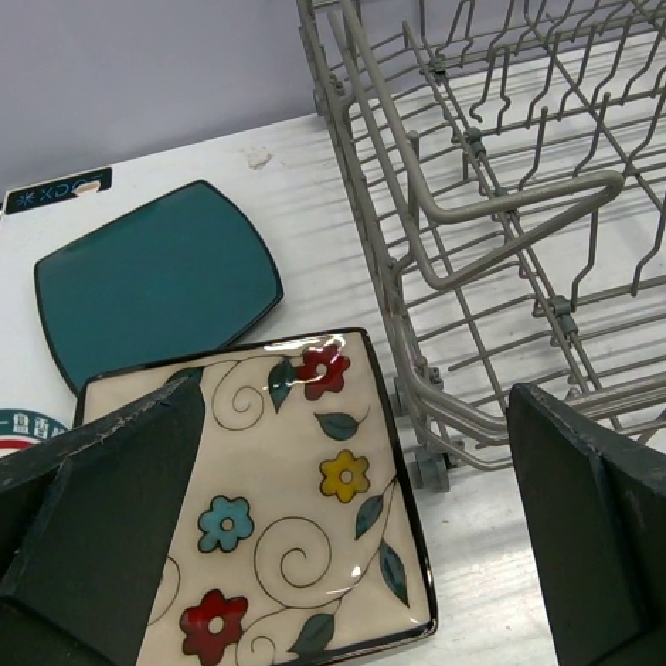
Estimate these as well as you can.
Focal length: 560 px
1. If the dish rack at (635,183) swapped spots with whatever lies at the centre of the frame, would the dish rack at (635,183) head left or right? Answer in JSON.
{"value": "left"}
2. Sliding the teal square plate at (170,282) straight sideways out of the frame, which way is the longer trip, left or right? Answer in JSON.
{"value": "right"}
